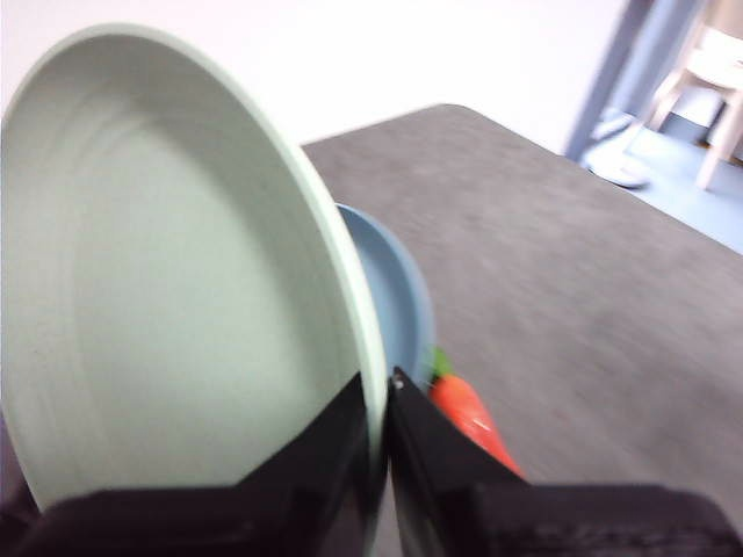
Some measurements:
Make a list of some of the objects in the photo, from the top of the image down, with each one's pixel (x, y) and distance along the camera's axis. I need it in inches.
blue plate: [402, 302], 14.2 in
red chili pepper: [454, 396], 18.0 in

